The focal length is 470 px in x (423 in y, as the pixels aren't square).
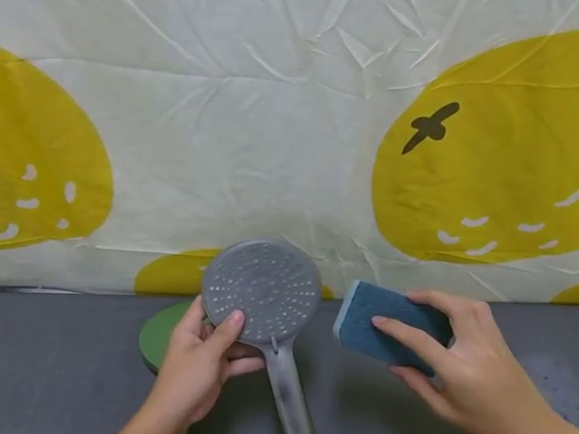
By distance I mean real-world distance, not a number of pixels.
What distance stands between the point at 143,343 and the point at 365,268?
1.021 feet

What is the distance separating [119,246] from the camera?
624mm

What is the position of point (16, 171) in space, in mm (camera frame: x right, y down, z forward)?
(-321, -59, 549)

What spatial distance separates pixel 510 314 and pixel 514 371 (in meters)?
0.39

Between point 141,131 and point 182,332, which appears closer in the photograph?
point 182,332

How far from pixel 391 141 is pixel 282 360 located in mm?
261

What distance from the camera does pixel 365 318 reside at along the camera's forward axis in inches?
16.32

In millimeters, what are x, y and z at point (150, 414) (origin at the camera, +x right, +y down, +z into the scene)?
(-116, 184, 374)

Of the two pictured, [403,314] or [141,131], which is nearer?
[403,314]

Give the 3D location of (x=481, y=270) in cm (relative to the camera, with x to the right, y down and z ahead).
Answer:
(26.0, 8.2, 64.3)

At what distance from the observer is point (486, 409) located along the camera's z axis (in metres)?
0.35

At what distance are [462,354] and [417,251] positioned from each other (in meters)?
0.24

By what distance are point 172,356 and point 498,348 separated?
277 mm

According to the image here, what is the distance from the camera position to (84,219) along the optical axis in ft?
1.95

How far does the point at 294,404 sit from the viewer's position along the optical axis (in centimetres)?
43.7

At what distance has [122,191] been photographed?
548 mm

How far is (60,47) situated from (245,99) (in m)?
0.17

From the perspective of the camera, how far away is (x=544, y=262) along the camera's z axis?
2.042 feet

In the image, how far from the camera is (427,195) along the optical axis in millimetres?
528

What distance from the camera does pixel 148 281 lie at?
2.261ft
